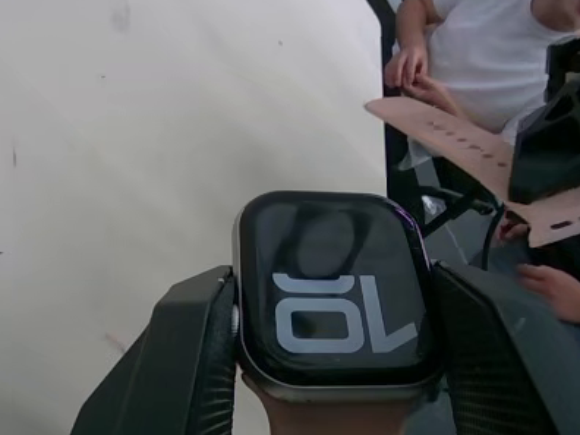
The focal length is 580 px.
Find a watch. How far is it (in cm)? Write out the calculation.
Position in the image: (340, 349)
Endpoints: (252, 387), (435, 378)
Apparent size = sqrt((435 - 252)^2 + (387 - 378)^2) = 183 px
Real size ≈ 2.8 cm
Depth = focal length * real size / apparent size = 580 * 2.8 / 183 = 8.9 cm
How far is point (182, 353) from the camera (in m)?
0.071
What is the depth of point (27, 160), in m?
0.164
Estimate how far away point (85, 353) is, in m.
0.152
